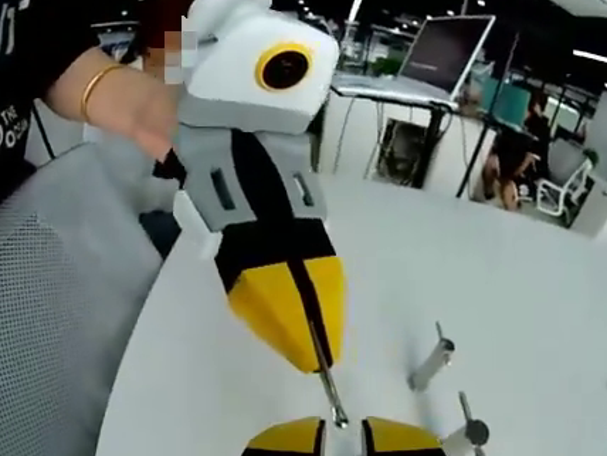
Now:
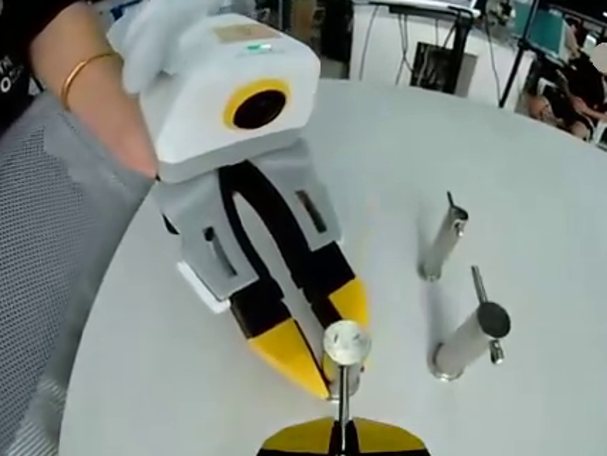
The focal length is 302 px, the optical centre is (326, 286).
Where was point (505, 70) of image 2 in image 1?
[470, 150]
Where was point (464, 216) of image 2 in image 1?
[451, 347]
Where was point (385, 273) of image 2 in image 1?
[380, 387]
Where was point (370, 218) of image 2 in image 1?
[365, 335]
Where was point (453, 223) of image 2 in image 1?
[441, 353]
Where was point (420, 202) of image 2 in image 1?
[406, 316]
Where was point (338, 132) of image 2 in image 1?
hidden
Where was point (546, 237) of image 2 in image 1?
[514, 335]
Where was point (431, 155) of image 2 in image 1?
[413, 265]
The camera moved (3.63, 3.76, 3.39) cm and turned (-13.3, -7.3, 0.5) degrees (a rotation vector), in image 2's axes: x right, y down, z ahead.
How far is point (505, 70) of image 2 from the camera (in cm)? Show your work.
Match in image 1: (470, 150)
Lens distortion: too large to triangulate
Depth ≈ 124.4 cm
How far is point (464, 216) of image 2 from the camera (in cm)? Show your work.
Match in image 1: (451, 347)
Lens distortion: too large to triangulate
Depth ≈ 16.3 cm
